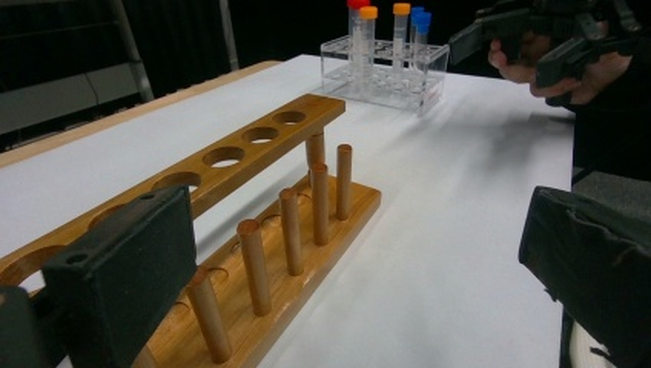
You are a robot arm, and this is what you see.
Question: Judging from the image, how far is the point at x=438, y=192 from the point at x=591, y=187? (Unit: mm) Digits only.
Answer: 1357

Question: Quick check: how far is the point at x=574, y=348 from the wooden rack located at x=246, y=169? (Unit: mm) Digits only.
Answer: 205

